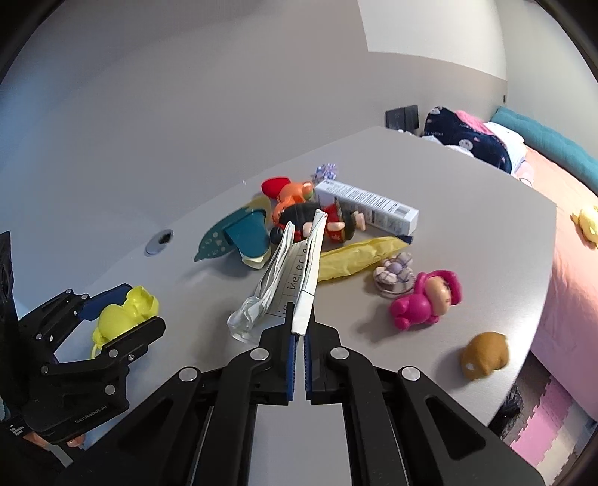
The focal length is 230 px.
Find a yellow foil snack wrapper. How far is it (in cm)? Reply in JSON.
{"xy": [345, 260], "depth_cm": 21.7}
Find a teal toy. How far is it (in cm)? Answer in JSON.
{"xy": [242, 231], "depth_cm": 23.8}
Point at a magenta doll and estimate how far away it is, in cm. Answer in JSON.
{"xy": [437, 291], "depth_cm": 15.6}
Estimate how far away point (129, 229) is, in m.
0.33
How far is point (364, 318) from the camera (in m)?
0.19
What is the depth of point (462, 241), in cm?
22.4
